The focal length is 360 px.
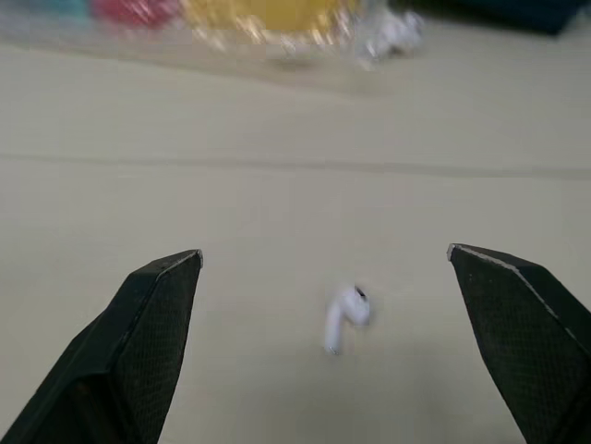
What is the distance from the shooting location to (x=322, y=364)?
0.442ft

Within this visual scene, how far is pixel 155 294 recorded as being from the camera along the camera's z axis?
0.233ft

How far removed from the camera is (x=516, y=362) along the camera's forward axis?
73mm

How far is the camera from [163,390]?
7.4 cm

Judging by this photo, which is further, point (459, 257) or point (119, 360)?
point (459, 257)

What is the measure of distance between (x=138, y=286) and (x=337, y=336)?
3.80 inches

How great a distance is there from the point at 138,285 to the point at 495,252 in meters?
0.085

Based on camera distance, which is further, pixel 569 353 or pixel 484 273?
pixel 484 273

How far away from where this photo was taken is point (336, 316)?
0.510 feet

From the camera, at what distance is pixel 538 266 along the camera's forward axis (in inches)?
2.94

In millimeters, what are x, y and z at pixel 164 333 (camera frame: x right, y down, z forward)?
(-28, 23, 75)

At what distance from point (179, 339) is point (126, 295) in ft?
0.068

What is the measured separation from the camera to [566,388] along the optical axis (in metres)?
0.060

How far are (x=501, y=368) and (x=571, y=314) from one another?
22mm

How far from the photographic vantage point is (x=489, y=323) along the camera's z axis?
3.28 inches

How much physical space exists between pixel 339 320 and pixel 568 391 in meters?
0.099

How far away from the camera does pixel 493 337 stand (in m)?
0.081

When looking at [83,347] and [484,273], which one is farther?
[484,273]

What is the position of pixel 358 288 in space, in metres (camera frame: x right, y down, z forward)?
(0.028, 0.030, 0.165)

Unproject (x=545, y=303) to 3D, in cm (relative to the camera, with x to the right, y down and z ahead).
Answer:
(4.5, 1.5, 6.5)
